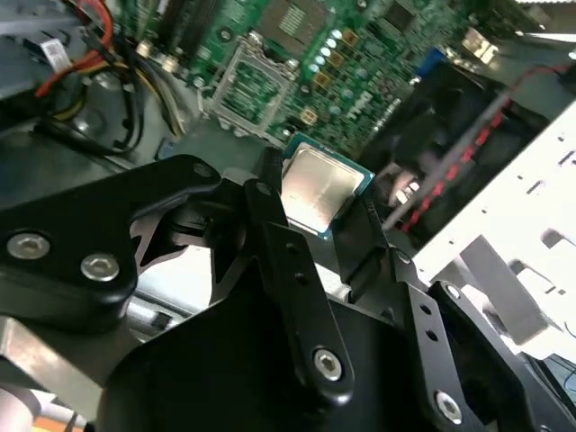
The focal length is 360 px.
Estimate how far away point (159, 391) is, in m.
0.054
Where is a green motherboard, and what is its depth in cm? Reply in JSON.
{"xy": [281, 67], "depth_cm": 28.8}
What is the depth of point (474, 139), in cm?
16.7
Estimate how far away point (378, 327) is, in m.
0.087
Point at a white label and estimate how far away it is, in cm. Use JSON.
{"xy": [52, 49], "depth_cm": 24.9}
